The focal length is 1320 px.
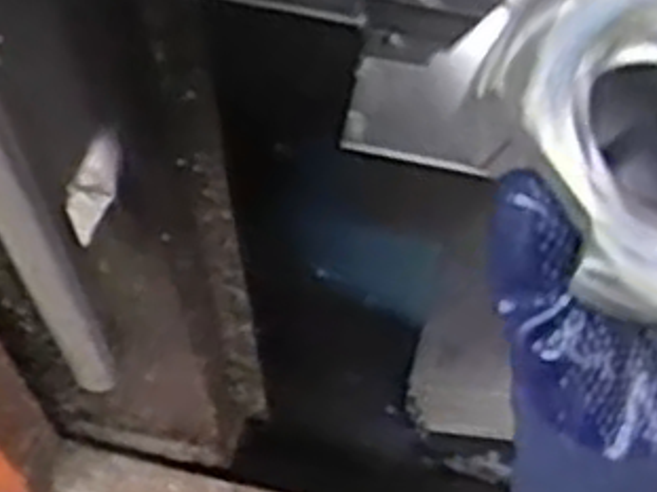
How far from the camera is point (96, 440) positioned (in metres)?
0.97

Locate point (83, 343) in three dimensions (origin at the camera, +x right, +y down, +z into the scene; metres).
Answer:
(-0.122, 0.048, 0.653)

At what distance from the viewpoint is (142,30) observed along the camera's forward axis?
57.9cm

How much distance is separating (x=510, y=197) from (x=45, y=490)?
2.060 feet

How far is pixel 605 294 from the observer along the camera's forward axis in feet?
1.28

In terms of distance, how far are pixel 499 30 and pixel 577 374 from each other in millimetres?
114

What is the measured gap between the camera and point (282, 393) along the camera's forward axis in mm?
1268

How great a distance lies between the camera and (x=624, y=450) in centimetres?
43.0

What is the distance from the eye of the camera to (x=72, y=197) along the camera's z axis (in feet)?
2.11

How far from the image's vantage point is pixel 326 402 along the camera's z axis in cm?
126.9

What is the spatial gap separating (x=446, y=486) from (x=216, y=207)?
63.5cm

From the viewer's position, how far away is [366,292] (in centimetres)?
123.0

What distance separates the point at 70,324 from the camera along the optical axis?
24.85 inches

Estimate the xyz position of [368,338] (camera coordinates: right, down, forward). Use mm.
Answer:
(38, 89, 1248)

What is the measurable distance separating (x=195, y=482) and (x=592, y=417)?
0.56 m

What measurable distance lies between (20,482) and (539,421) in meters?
0.56

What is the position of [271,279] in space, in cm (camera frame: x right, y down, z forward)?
(-5.3, 3.2, 123.1)

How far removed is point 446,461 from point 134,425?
1.123ft
